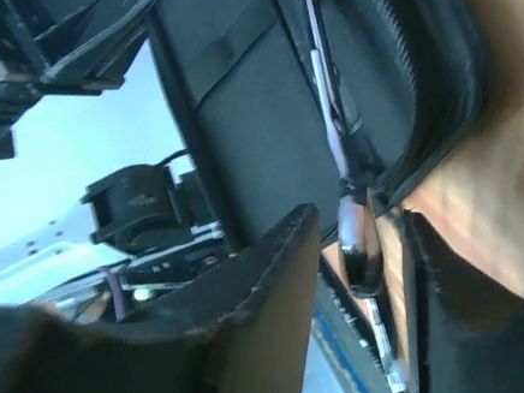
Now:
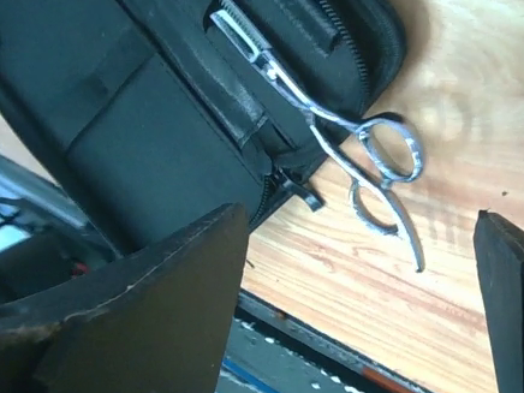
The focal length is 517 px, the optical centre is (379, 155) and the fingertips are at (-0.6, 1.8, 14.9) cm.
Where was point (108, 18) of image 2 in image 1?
out of view
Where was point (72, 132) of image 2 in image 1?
[202, 91]
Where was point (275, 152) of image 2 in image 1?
[366, 164]
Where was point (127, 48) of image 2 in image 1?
[255, 13]
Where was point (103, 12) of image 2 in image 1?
out of view
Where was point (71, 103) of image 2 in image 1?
[205, 61]
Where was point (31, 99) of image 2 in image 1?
[177, 49]
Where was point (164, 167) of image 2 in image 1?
[270, 145]
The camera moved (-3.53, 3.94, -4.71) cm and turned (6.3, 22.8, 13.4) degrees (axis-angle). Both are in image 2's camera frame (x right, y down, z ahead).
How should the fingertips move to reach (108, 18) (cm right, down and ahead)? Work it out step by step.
Same point in image 1: out of view, so can't triangulate
Depth ≈ 25.9 cm
Right of the camera = (x - centre x) · depth / focal length = (108 - 379) · 25.9 / 517 = -13.6 cm
Down from the camera = (y - centre y) · depth / focal length = (18 - 155) · 25.9 / 517 = -6.9 cm
Offset = (right, down, depth) - fingertips = (-13.6, -6.9, 25.9) - (-0.6, 1.8, 14.9) = (-13.0, -8.7, 11.0) cm
Would the fingertips close on that exact spot? no
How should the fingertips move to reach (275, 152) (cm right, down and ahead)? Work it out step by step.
Same point in image 1: (366, 164)
Lens distortion: small
Without the rotation = (366, 164) rotated by (-6.3, -22.8, -13.4) degrees = (157, 254)
Parallax in x = 157 - 275 = -118 px
Pixels from centre = 157 - 379 = -222 px
Depth = (focal length · move right - pixels from centre · move ahead) / parallax = (517 · (-3.53) - (-222) · (-4.71)) / (-118) = (-1825.01 - 1045.62) / (-118) = -2870.63 / (-118) = 24.3 cm
Right of the camera = (x - centre x) · depth / focal length = (275 - 379) · 24.3 / 517 = -4.9 cm
Down from the camera = (y - centre y) · depth / focal length = (152 - 155) · 24.3 / 517 = -0.1 cm
Offset = (right, down, depth) - fingertips = (-4.9, -0.1, 24.3) - (-0.6, 1.8, 14.9) = (-4.3, -1.9, 9.4) cm
Would the fingertips close on that exact spot? no
